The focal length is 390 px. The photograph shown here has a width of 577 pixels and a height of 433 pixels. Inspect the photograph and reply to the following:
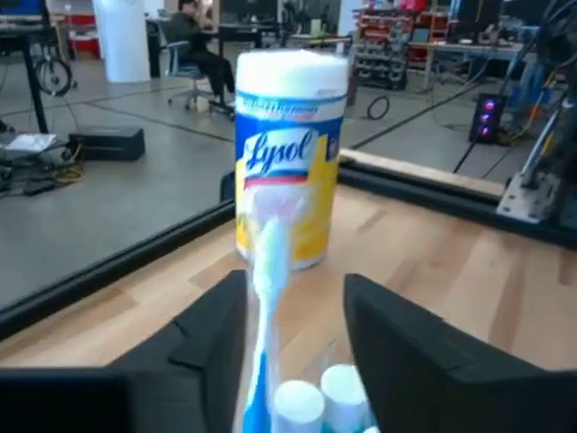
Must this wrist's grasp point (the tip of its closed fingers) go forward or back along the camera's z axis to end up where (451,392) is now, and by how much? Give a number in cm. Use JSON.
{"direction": "back", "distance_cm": 5.1}

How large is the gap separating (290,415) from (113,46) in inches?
208.57

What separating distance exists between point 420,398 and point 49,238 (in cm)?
221.6

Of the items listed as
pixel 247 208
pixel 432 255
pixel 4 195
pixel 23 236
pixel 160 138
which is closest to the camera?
pixel 247 208

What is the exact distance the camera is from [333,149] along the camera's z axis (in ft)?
1.23

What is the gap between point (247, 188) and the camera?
38.7 centimetres

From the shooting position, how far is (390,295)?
0.09 m

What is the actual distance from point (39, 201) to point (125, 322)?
2368mm

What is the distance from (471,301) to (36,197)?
256.8 cm

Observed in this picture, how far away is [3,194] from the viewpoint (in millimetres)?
2288

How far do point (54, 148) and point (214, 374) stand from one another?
3231 millimetres

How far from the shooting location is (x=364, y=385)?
3.67 inches

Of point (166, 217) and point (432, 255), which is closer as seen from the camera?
point (432, 255)

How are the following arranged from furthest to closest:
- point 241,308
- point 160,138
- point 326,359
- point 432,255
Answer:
point 160,138 → point 432,255 → point 326,359 → point 241,308

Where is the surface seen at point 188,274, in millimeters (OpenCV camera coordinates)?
(-105, 61, 399)

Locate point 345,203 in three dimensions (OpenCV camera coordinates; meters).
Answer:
(0.082, -0.018, 0.580)

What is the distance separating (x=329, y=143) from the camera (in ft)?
1.20

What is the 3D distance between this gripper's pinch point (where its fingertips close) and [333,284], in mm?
301

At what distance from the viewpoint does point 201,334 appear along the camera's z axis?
6.8 centimetres

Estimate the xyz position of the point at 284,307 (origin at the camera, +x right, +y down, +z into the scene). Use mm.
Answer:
(-5, 85, 365)

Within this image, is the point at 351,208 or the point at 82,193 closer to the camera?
the point at 351,208

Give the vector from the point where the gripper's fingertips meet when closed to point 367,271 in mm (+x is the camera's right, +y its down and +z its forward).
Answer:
(82, 39, 320)

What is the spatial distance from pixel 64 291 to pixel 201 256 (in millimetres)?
143

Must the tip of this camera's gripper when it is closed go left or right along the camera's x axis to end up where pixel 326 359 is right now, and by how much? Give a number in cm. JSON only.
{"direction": "right", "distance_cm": 2.8}

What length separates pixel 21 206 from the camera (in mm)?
2174

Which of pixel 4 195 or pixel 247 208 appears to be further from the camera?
pixel 4 195

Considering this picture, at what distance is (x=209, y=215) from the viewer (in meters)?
0.49
